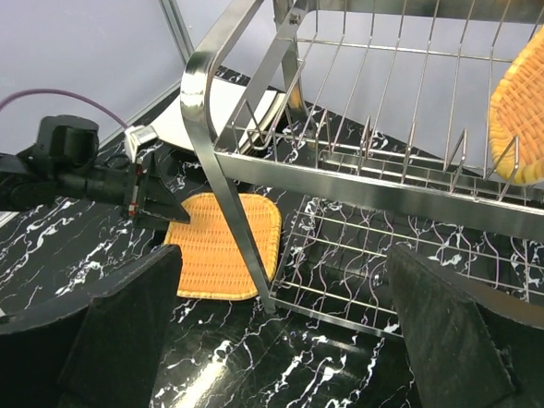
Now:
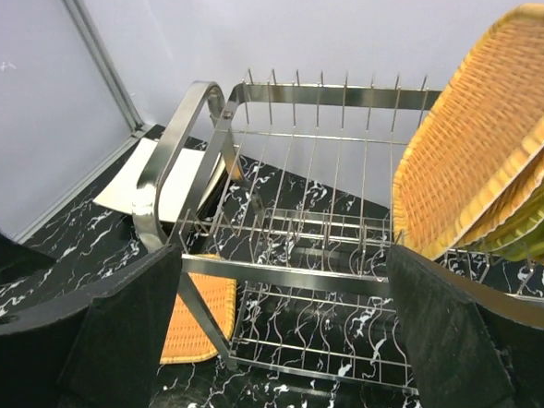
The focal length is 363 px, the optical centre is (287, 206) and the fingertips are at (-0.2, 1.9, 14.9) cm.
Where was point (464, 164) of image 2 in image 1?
out of view
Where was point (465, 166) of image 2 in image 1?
out of view
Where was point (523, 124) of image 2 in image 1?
out of view
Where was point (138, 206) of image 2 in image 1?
[187, 93]
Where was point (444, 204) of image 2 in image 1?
out of view
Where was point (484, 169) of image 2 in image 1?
out of view
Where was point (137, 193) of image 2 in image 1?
[186, 78]
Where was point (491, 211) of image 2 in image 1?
out of view
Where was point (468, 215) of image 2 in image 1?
out of view
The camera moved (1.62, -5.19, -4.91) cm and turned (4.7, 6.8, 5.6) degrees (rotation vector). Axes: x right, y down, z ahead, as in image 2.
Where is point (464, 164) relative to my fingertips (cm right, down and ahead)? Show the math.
Match in image 1: out of view, so can't triangulate
Depth ≈ 29.8 cm
Right of the camera ≈ 14.7 cm
Down from the camera ≈ -3.4 cm
Offset = (right, down, depth) - fingertips = (14.7, -3.4, 29.8) - (-0.2, 1.9, 14.9) = (14.9, -5.3, 14.9) cm
If I closed now, would that point be between the fingertips? no
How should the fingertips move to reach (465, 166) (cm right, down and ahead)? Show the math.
Match in image 1: out of view, so can't triangulate
Depth ≈ 29.5 cm
Right of the camera ≈ 14.7 cm
Down from the camera ≈ -3.2 cm
Offset = (right, down, depth) - fingertips = (14.7, -3.2, 29.5) - (-0.2, 1.9, 14.9) = (14.9, -5.1, 14.6) cm
If I closed now, would that point be between the fingertips? no
